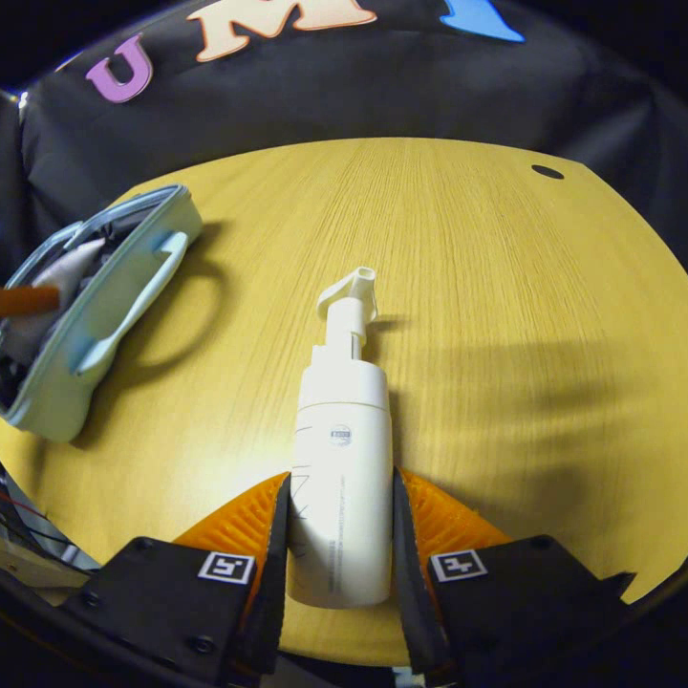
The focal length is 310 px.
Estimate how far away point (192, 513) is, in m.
0.151
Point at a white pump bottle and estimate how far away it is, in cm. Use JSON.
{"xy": [341, 449], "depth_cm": 12.0}
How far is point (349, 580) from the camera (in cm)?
8.5
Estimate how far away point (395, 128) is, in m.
0.447
